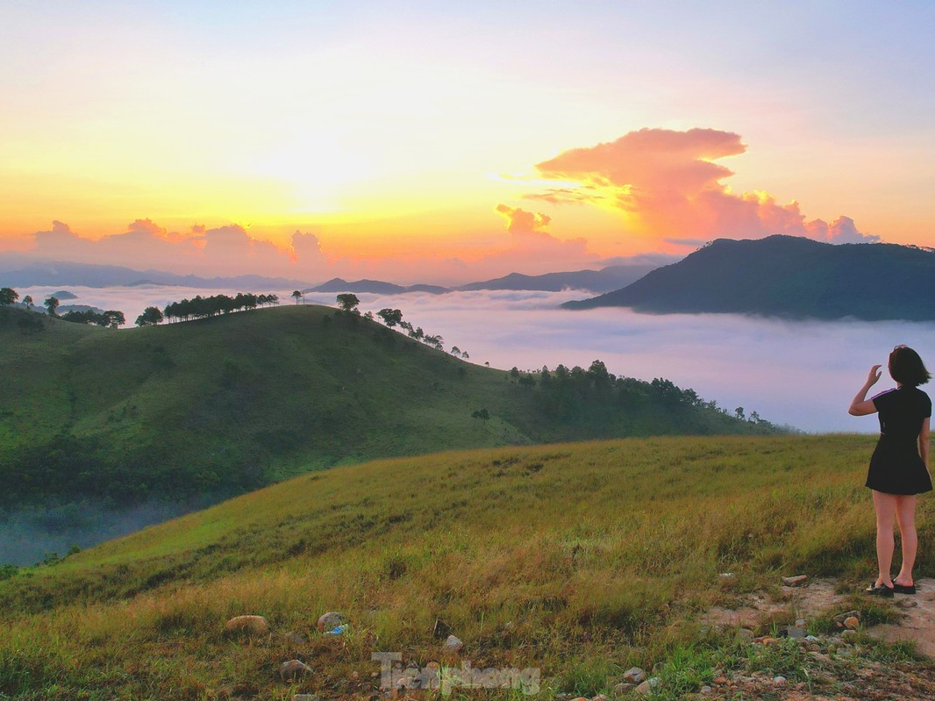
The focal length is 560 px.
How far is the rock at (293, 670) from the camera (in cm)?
563.3
